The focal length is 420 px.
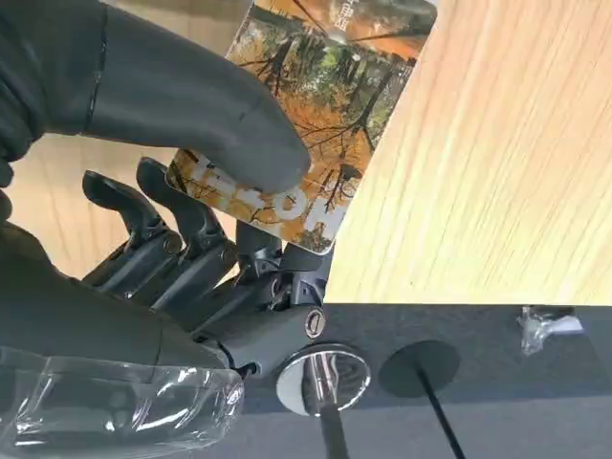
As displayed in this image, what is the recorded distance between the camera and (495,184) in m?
0.198

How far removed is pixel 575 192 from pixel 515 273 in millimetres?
51

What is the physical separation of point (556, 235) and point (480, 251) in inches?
1.61

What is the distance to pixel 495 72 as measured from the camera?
0.171m

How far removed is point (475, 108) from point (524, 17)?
0.037m

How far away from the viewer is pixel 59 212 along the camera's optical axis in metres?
0.177

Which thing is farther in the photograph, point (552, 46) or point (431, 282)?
point (431, 282)

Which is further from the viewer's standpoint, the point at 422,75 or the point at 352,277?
the point at 352,277

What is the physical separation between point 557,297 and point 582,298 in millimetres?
17

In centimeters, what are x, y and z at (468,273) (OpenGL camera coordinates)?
(8.7, -2.4, -22.4)

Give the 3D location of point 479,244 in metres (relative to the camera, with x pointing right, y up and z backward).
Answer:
(0.089, -0.008, -0.215)

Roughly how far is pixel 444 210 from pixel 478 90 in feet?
0.185

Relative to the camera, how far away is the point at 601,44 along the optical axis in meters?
0.172

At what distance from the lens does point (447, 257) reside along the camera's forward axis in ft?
0.709

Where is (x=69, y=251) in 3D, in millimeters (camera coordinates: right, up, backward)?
(-110, -10, -187)

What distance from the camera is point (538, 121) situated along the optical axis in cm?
18.5

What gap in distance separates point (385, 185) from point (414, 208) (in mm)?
20

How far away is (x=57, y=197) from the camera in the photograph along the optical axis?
174 millimetres

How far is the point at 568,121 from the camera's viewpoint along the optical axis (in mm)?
187

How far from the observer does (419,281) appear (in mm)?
222

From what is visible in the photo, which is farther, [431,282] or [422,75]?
[431,282]
